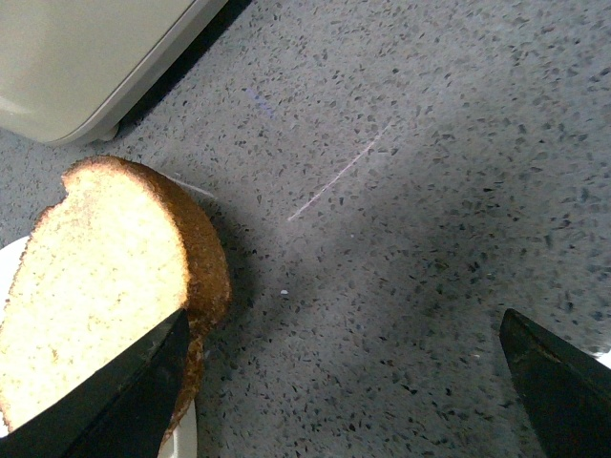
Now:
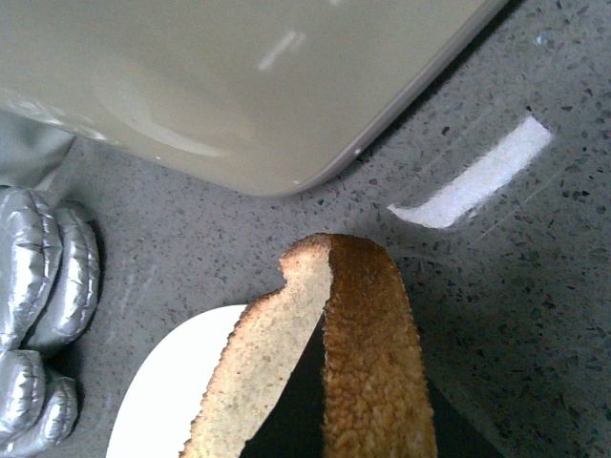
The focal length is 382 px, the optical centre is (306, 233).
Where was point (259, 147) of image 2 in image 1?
[19, 95]
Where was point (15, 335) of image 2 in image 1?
out of view
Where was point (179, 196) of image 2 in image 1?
[10, 155]
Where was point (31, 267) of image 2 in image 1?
out of view
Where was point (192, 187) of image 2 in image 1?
[21, 147]
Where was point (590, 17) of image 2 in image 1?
[260, 34]
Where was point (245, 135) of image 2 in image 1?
[2, 83]
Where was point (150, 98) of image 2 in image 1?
out of view
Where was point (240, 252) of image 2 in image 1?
[49, 197]
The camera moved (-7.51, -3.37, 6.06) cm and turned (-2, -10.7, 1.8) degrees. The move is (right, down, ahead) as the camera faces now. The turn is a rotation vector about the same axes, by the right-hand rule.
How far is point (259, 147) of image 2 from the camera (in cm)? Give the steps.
Match in image 1: (19, 95)
Lens distortion: small
With the camera's turn undone = (19, 95) rotated by (2, 10.7, -1.8) degrees = (112, 103)
Parallax in x = 112 - 259 = -147 px
Pixels from centre = 112 - 306 = -194 px
Depth = (focal length * move right - pixels from centre * move ahead) / parallax = (382 * (-7.51) - (-194) * 6.06) / (-147) = (-2868.82 - (-1175.64)) / (-147) = -1693.18 / (-147) = 11.5 cm
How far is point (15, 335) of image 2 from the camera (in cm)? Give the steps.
Match in image 1: out of view, so can't triangulate
Estimated depth ~ 24.4 cm
